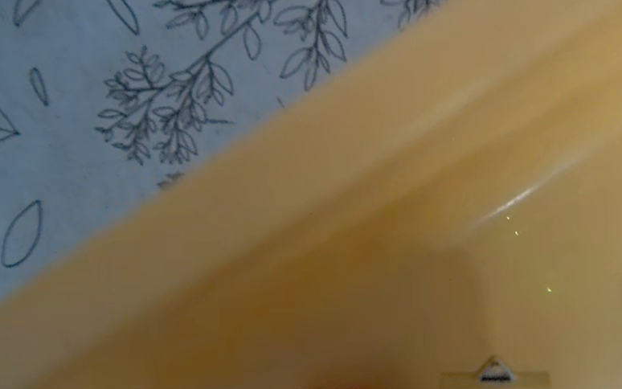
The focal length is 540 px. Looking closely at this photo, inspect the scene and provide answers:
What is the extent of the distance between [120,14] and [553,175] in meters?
0.078

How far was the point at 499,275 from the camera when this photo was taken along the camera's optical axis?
0.091 meters

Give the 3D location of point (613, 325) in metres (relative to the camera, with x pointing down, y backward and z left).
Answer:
(0.022, -0.085, -0.053)

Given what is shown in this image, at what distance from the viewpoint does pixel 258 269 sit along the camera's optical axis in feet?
0.336

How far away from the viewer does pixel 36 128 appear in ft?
0.372

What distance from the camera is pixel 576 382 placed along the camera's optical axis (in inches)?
3.43

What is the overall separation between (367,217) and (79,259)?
51 mm

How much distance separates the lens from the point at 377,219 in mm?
97

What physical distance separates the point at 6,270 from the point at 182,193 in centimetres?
3.4

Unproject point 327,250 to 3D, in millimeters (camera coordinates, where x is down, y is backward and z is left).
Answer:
(9, -99, -4)

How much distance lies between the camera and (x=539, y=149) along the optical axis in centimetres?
9.0

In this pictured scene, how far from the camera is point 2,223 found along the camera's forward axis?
116 millimetres

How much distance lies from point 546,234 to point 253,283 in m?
0.052

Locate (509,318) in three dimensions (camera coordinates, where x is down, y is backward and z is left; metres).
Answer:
(0.020, -0.090, -0.035)

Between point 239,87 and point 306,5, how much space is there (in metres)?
0.018

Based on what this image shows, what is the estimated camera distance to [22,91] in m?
0.113

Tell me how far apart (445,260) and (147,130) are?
2.20 inches

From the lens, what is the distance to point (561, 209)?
3.50 inches
